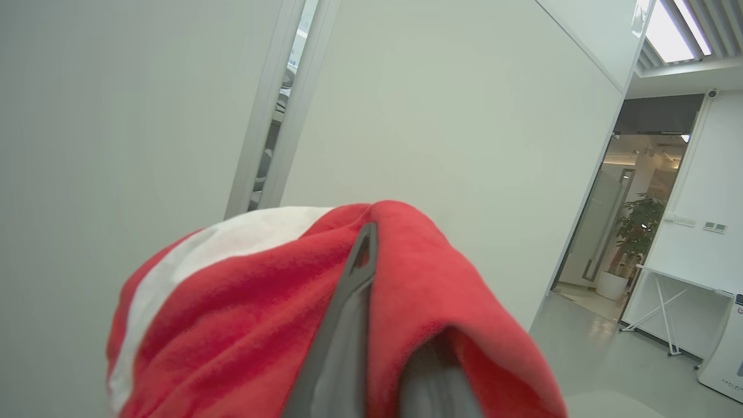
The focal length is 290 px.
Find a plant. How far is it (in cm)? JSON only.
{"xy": [638, 222], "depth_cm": 357.1}
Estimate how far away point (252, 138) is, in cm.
46.5
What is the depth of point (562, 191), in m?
0.817
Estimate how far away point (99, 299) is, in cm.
42.0
